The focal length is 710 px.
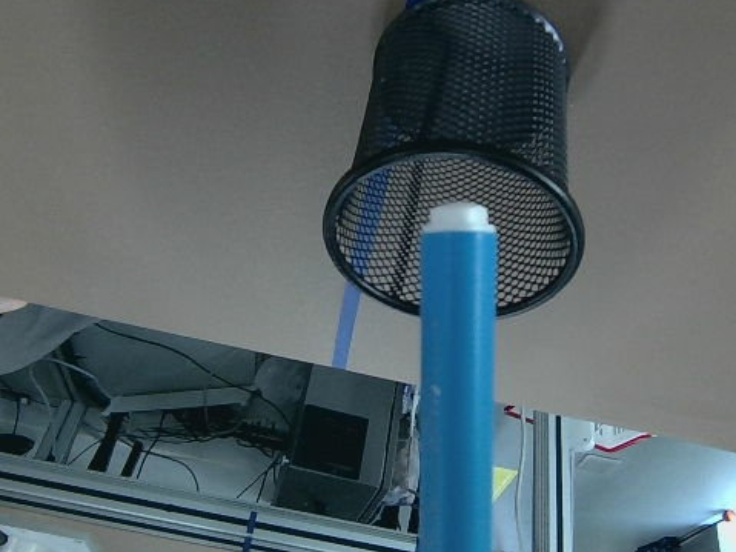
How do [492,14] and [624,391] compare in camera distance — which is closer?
[492,14]

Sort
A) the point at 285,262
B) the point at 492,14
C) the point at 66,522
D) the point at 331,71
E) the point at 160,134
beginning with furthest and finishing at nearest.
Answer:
the point at 66,522 → the point at 285,262 → the point at 160,134 → the point at 331,71 → the point at 492,14

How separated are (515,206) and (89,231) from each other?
0.907 ft

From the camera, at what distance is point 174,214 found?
1.365 feet

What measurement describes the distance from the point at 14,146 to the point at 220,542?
2.569 ft

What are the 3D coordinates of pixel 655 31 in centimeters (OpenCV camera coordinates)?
(11.4, -9.7, 28.1)

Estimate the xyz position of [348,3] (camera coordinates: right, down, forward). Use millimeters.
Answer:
(-8, -111, 295)

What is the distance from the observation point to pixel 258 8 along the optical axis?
0.30 m

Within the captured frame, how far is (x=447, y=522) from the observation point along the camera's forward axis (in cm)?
11.4

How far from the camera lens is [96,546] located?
110.3cm

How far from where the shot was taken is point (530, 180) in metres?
0.22

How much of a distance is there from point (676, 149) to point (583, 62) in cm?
6.6

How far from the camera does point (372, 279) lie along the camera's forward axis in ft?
0.93

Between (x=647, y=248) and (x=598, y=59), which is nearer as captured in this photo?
(x=598, y=59)

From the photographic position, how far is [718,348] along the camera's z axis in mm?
431

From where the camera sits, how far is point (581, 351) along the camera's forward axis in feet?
1.50

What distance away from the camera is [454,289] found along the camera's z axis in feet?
0.36

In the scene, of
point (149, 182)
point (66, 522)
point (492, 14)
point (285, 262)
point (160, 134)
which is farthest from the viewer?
point (66, 522)

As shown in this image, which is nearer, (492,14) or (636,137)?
(492,14)

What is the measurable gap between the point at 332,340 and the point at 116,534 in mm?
732

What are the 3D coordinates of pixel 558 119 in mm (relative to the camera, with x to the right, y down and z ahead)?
(71, -58, 262)

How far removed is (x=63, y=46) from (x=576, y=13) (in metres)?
0.23

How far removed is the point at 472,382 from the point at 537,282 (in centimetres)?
16.7
